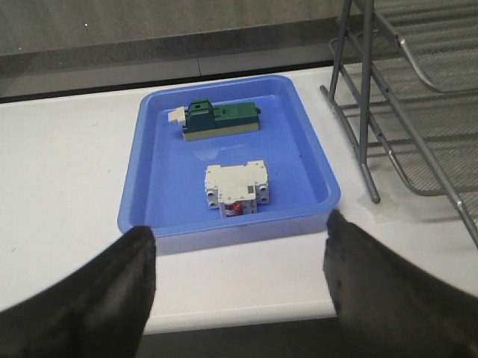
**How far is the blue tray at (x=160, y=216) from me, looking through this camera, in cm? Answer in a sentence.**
The blue tray at (x=160, y=216) lies at roughly 45.3 centimetres from the camera.

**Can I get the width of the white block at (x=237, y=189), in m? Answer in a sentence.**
The width across the white block at (x=237, y=189) works out to 0.073 metres.

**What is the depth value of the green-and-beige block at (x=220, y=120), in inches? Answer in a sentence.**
Along the camera's viewing axis, the green-and-beige block at (x=220, y=120) is 21.5 inches out.

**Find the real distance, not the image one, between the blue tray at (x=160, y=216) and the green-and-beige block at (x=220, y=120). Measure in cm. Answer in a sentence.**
The segment joining the blue tray at (x=160, y=216) and the green-and-beige block at (x=220, y=120) has a length of 17.3 centimetres.

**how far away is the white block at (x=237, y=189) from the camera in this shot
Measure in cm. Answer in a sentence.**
From the lens, the white block at (x=237, y=189) is about 42.8 centimetres away.

